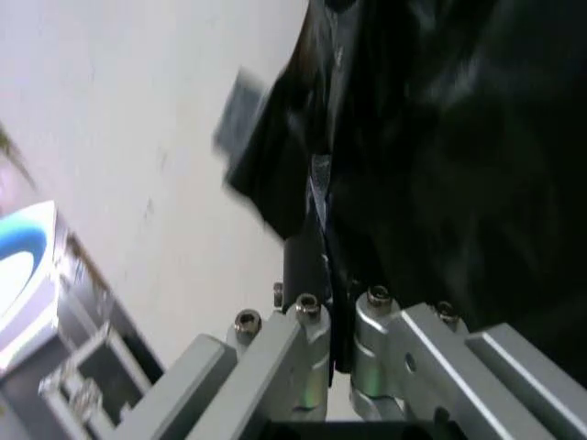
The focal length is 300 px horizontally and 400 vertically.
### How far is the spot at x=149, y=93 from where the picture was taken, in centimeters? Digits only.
41.6

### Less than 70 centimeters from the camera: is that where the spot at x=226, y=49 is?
Yep.

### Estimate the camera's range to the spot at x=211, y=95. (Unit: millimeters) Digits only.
360

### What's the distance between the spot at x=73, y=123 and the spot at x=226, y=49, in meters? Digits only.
0.398

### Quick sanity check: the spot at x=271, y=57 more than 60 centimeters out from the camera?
Nope.

